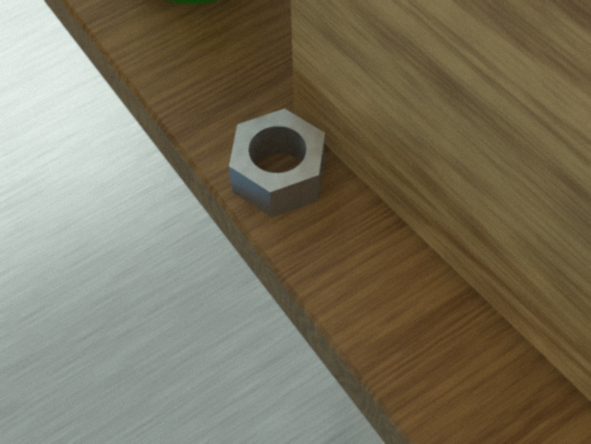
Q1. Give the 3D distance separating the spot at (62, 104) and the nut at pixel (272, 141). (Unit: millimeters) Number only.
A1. 964

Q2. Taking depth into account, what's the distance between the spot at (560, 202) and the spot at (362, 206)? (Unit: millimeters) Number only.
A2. 129

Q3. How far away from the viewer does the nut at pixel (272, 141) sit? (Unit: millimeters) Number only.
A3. 477

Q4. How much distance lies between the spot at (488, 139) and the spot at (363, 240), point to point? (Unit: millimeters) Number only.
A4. 106

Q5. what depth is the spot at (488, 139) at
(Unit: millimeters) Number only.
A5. 368

